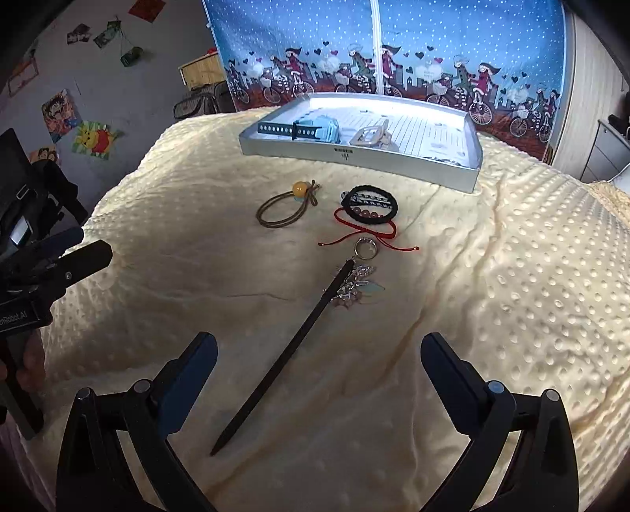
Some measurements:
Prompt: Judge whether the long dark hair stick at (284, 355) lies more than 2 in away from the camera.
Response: Yes

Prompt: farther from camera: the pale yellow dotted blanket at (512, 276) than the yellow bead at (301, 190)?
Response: No

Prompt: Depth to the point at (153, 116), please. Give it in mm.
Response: 1500

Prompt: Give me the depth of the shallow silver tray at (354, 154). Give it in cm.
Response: 26.8

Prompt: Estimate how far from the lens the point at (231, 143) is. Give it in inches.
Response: 14.0

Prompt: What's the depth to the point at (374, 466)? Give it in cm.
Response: 9.1

